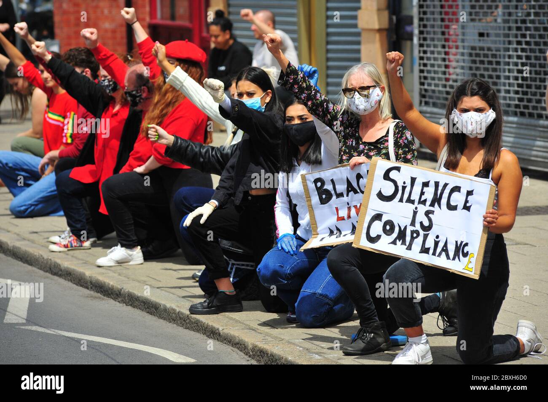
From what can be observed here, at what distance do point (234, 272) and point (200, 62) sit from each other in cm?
196

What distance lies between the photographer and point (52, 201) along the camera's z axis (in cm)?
941

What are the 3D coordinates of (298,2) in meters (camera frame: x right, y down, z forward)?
(0.40, -3.25, 13.78)

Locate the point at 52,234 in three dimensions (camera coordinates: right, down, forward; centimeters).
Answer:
(-226, 34, 860)

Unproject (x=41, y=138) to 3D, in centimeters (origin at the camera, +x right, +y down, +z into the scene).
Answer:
(-284, -76, 1029)

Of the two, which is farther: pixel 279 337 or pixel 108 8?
pixel 108 8

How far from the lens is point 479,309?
4453mm

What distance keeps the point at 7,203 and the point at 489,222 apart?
7417mm

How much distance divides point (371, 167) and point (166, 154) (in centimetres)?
202

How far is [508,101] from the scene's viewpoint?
1075 centimetres

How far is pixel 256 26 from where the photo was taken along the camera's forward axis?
9.79m

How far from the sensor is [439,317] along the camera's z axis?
219 inches

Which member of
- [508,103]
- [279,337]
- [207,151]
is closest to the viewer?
[279,337]

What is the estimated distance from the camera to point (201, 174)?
7.16 meters

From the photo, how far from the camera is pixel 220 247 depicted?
234 inches

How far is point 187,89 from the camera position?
21.0 ft

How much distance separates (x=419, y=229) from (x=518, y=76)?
656 cm

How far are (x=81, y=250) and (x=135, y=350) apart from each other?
281 centimetres

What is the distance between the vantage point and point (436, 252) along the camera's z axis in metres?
4.50

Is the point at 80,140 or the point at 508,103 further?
the point at 508,103

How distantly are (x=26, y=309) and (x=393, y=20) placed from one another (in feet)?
25.0

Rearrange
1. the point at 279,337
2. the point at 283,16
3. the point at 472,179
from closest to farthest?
the point at 472,179 → the point at 279,337 → the point at 283,16
